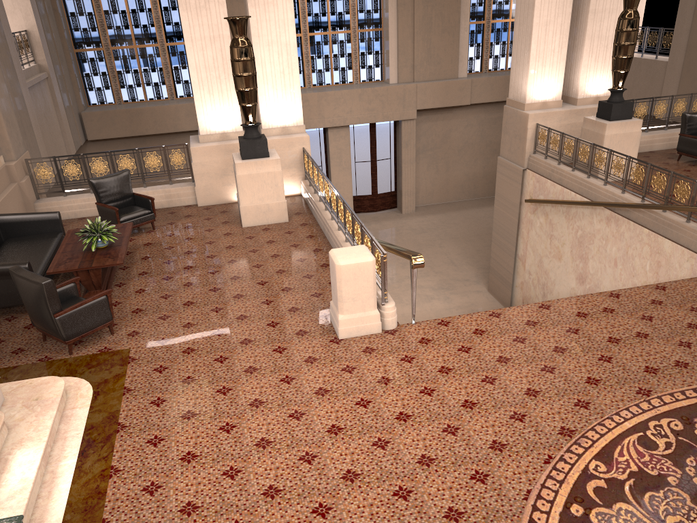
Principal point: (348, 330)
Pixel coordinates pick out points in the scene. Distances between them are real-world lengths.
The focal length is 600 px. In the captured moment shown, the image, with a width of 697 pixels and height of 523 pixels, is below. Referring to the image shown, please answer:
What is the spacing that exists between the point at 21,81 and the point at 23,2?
2761 millimetres

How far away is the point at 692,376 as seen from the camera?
5.15 m

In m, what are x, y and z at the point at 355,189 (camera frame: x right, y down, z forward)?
(0.22, -4.23, 18.06)

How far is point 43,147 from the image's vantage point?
1156 centimetres

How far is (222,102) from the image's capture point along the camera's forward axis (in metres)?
9.64

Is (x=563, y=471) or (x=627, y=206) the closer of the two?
(x=563, y=471)

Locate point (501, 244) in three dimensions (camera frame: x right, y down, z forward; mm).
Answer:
(3160, -1761, 12348)

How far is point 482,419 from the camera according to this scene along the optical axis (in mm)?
4776

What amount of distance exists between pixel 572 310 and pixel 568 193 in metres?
4.31

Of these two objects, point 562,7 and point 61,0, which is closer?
point 562,7

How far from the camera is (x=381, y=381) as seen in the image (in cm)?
531

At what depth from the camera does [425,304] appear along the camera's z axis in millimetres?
13021

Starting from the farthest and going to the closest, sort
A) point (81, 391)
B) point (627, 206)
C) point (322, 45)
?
1. point (322, 45)
2. point (627, 206)
3. point (81, 391)

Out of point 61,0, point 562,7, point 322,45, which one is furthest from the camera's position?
point 322,45

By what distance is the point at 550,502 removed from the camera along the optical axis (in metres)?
3.99

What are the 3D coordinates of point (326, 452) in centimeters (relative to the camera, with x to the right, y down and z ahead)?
(-17, 92, 453)

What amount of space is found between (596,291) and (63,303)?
7638mm

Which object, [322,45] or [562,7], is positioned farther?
[322,45]

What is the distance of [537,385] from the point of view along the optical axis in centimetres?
514

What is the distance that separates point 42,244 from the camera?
7580 millimetres

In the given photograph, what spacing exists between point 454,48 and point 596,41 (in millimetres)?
6717

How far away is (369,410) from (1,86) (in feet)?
27.0

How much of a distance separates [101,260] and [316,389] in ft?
11.1
